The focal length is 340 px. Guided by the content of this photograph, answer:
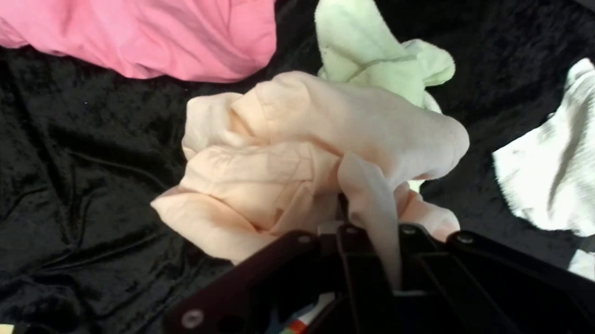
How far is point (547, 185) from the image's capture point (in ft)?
1.323

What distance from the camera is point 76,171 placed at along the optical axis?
0.361 meters

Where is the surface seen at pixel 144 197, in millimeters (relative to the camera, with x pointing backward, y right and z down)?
(-373, -169, 31)

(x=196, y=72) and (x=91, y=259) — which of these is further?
(x=91, y=259)

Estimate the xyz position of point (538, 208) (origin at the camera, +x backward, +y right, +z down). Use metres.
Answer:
(-0.409, 0.287, 0.048)

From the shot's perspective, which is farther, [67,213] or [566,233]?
[566,233]

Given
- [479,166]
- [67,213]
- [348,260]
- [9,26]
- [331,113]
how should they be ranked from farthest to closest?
[479,166], [67,213], [9,26], [331,113], [348,260]

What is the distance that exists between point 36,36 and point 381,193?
332mm

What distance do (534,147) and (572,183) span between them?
55 millimetres

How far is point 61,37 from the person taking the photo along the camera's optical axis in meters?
0.301

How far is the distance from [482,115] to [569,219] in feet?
0.544

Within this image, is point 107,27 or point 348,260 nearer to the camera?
point 348,260

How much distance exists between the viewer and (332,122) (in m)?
0.171

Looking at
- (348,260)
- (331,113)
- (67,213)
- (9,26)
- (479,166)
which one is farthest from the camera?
(479,166)

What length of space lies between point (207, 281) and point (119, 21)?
29.1 cm

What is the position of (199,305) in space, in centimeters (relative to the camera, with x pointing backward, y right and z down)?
(-8.9, -2.6, 3.5)

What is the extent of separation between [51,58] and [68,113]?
0.054 meters

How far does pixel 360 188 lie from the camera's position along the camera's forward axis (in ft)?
0.462

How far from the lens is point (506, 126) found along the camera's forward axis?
1.330 ft

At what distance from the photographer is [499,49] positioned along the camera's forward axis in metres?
0.382

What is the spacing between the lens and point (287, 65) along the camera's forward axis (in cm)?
36.1

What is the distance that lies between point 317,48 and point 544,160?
299 mm

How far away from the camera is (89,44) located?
31.2cm
